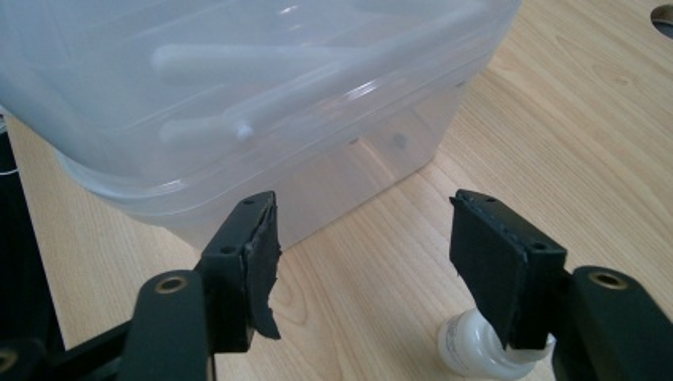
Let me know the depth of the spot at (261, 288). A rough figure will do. 8 cm from the camera.
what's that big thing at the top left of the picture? a clear plastic storage box with a lid
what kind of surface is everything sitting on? it's a light wood-grain tabletop.
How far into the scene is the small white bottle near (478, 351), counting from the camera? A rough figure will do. It's about 14 cm away.
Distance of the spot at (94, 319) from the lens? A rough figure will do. Its depth is about 19 cm.
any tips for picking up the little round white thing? close the jaws gently around its sides and lift slowly so it doesn't slip or tip over.
